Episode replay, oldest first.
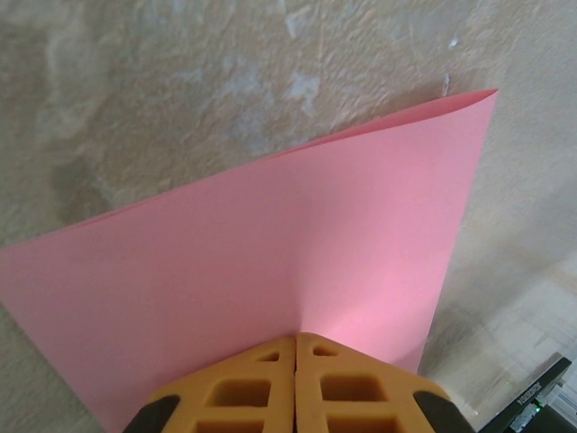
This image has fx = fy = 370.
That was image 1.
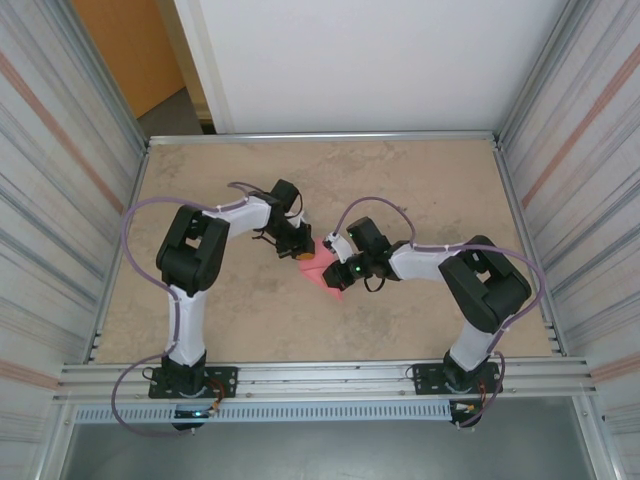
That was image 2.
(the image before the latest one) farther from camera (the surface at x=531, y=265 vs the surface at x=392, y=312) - The surface at x=531, y=265.
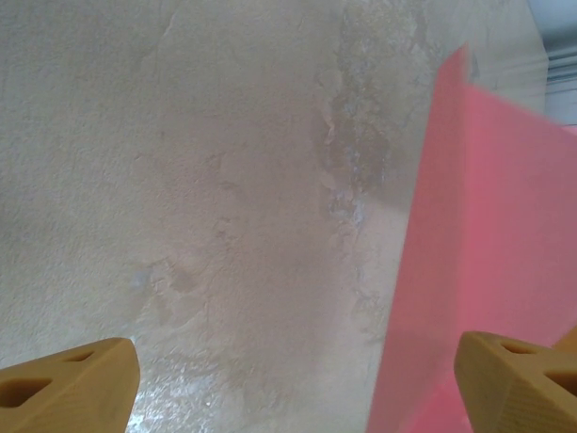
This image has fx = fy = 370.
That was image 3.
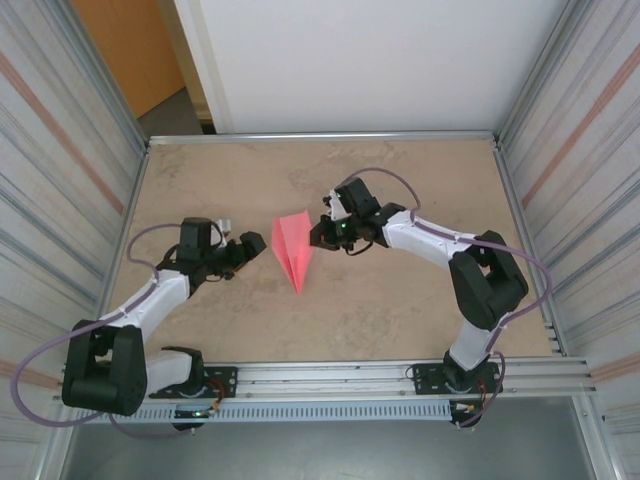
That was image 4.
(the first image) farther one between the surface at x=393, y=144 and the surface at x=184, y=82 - The surface at x=393, y=144.
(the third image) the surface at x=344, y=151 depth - 24.7 centimetres.
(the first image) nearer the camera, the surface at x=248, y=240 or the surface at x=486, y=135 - The surface at x=248, y=240.
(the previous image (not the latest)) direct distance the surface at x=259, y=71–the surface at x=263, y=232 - 8.4 centimetres.
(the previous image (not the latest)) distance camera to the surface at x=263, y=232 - 19.8 centimetres.
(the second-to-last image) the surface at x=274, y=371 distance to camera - 21.0 centimetres.
